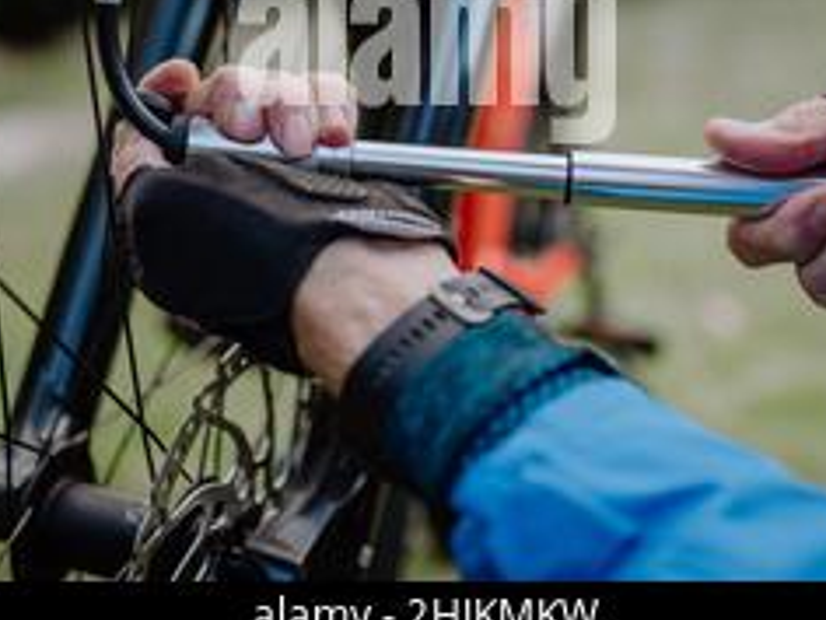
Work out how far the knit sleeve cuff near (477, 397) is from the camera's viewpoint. 78.1 cm
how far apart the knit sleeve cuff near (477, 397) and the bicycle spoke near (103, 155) 26.5 cm
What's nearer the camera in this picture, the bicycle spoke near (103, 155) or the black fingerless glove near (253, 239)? The black fingerless glove
